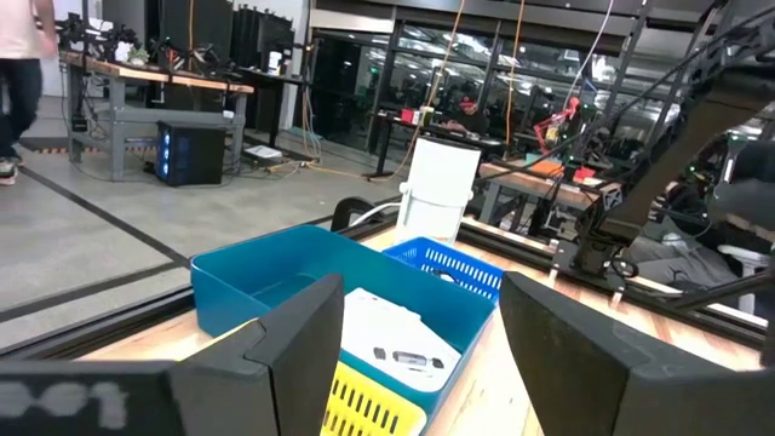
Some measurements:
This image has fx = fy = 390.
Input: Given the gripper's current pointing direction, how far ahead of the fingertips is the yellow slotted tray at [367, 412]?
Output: 4.5 inches
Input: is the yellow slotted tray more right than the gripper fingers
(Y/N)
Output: N
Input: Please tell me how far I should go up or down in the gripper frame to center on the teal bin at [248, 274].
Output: down 5.7 inches
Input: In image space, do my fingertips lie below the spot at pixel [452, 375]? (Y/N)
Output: N
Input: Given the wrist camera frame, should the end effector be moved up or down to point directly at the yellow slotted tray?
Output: down
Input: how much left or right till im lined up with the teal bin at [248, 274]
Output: left 6.5 inches
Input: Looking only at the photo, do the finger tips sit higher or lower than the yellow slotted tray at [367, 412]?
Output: higher
